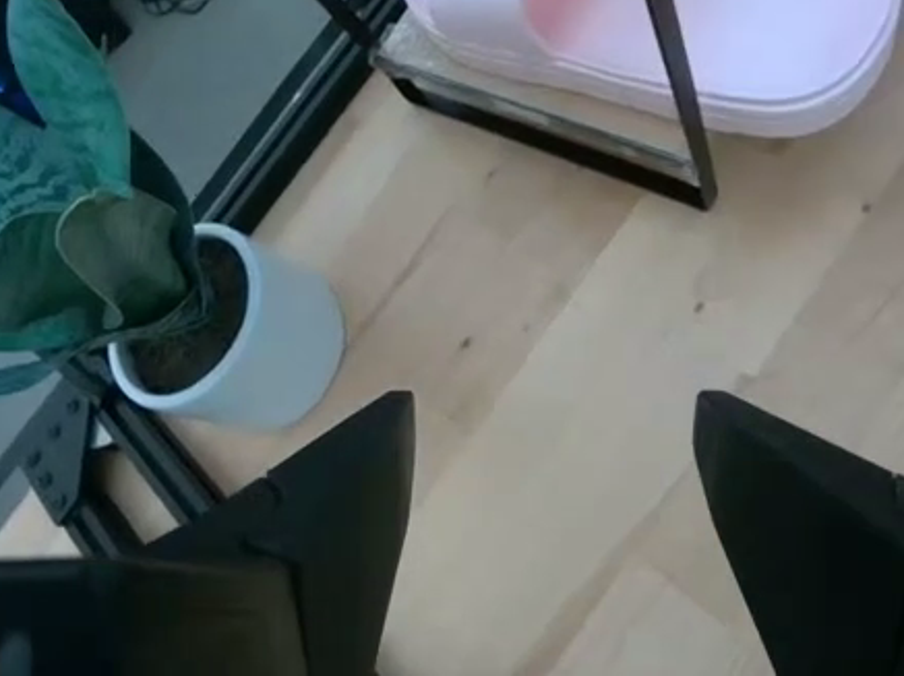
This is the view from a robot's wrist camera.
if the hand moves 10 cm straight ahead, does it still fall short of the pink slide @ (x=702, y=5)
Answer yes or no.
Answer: Yes.
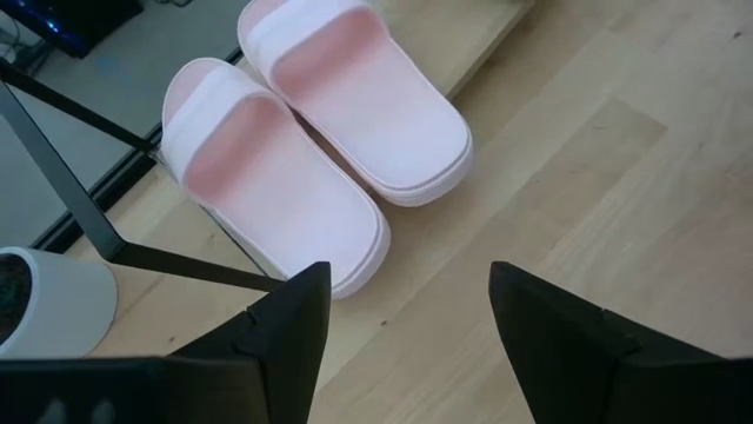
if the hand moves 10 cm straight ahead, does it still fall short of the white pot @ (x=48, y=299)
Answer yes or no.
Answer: Yes.
